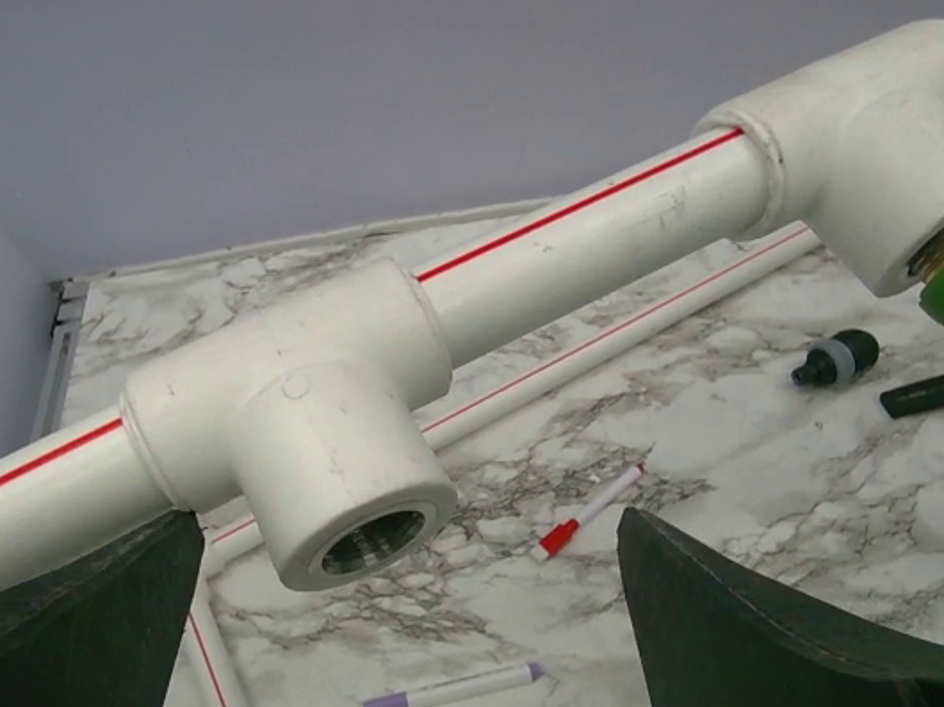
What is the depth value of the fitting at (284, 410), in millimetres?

130 millimetres

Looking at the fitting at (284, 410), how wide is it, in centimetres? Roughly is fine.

6 centimetres

